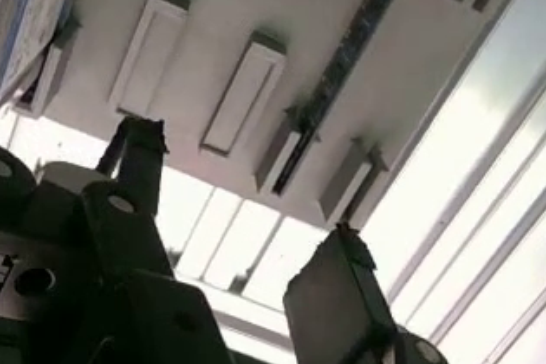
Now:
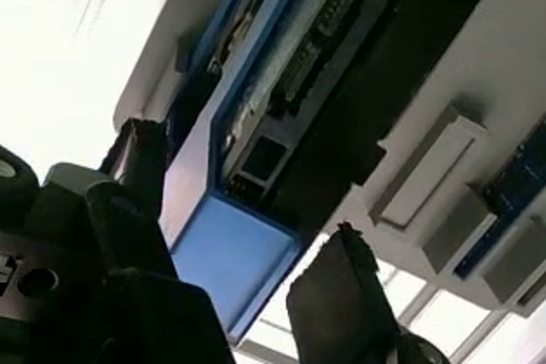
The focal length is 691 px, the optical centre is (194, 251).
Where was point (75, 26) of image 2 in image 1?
out of view
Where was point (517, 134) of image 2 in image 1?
[320, 59]
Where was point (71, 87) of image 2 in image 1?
out of view
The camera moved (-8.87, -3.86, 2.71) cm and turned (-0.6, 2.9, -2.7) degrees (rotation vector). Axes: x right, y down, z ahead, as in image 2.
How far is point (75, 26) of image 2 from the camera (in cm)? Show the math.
In image 1: out of view, so can't triangulate
Depth by eye ≈ 26.9 cm
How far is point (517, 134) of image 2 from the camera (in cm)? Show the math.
In image 1: (320, 59)
Lens distortion: small
Without the rotation = (320, 59) rotated by (0.6, -2.9, 2.7) degrees = (293, 58)
Parallax in x = 293 − 517 = -224 px
Pixels from centre = 293 − 194 = 99 px
Depth = (focal length × move right − pixels from centre × move ahead) / parallax = (691 × (-8.87) − 99 × 2.71) / (-224) = (-6129.17 − 268.29) / (-224) = -6397.46 / (-224) = 28.6 cm
